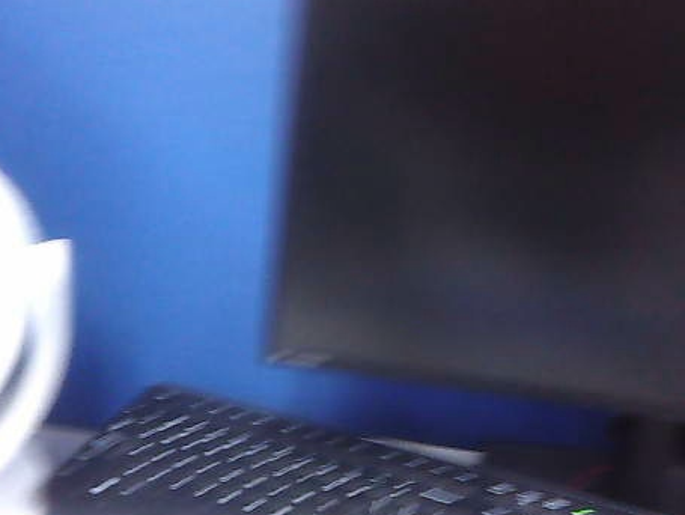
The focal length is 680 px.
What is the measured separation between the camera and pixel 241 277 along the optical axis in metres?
0.576

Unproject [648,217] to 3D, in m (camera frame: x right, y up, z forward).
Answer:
(0.168, 0.022, 0.381)

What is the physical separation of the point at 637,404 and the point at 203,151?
360 millimetres

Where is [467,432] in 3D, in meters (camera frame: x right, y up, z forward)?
(0.113, -0.158, 0.609)

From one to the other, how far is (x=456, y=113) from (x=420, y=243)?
76 millimetres

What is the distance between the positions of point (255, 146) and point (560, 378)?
28.1 centimetres

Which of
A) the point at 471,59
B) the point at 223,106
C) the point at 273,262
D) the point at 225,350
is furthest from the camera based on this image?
the point at 225,350

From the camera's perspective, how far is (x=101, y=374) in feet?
2.048

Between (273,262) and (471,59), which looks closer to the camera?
(471,59)

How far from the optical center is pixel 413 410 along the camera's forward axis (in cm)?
60.6

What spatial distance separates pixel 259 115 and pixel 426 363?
9.01 inches

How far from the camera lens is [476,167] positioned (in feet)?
1.248

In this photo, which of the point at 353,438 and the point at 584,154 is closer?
the point at 584,154

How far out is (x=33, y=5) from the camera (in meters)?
0.512

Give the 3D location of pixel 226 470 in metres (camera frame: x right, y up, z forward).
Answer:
(-0.086, -0.158, 0.497)

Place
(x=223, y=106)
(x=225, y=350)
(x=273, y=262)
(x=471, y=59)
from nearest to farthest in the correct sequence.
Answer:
1. (x=471, y=59)
2. (x=273, y=262)
3. (x=223, y=106)
4. (x=225, y=350)

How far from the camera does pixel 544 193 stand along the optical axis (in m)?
0.382

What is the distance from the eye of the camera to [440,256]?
1.323ft

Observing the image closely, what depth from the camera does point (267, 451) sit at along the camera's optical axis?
51.9 cm

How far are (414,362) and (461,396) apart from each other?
0.594 ft

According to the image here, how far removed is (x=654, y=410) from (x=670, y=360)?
3.8cm

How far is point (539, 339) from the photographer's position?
41.8cm

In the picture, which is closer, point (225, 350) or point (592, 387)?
point (592, 387)
